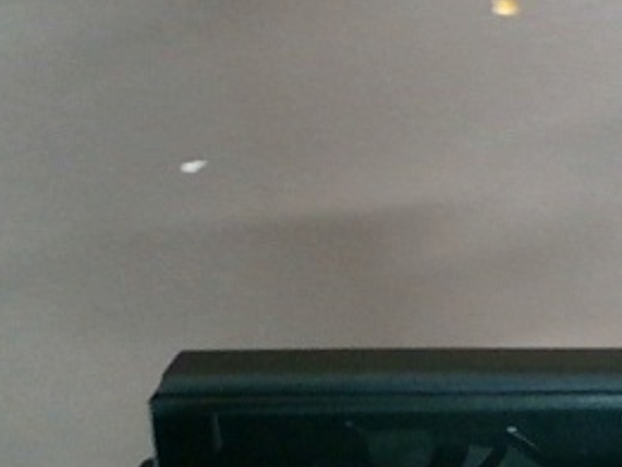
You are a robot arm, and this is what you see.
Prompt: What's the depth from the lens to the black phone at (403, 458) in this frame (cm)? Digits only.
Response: 13

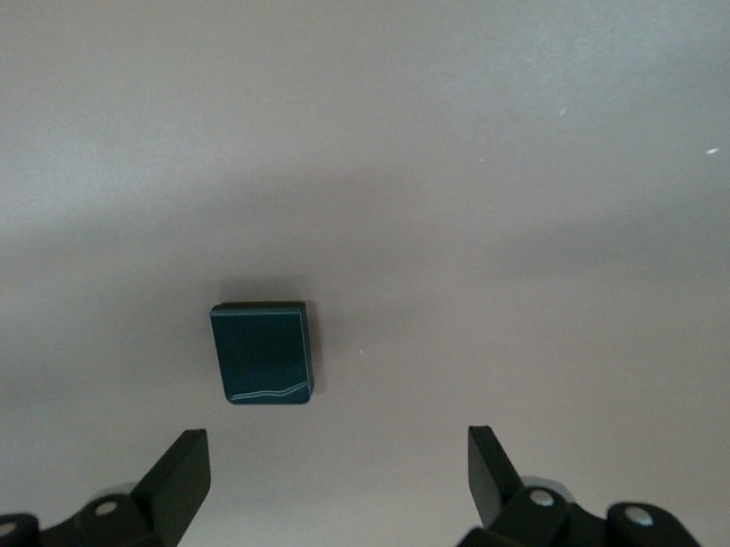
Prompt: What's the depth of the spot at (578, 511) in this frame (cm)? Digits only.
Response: 10

